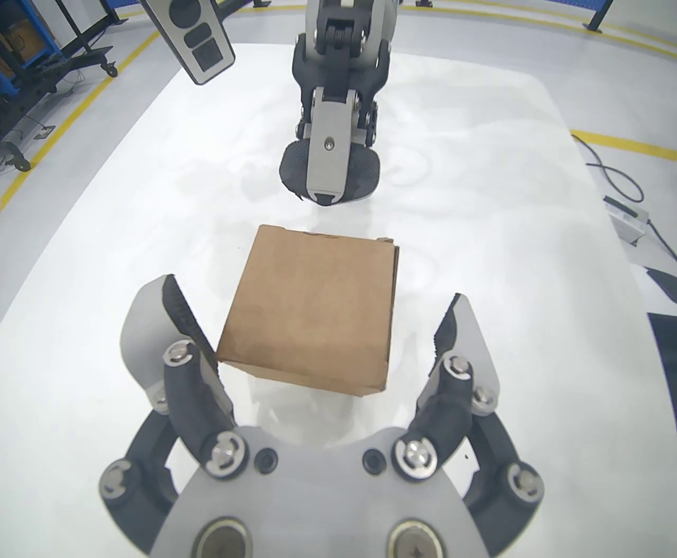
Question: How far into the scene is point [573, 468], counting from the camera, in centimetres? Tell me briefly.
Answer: Depth: 15.7cm.

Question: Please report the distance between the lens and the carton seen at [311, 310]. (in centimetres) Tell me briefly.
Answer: Approximately 12.6cm.

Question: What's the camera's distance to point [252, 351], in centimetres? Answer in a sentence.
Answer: Point [252, 351] sits about 11.8cm away.

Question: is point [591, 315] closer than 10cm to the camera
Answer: No.

